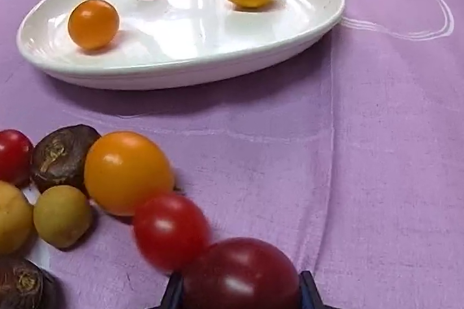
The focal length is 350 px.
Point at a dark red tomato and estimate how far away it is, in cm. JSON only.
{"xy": [241, 294], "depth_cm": 9.7}
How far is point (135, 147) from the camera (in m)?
0.133
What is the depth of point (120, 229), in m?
0.143
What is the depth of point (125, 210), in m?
0.134
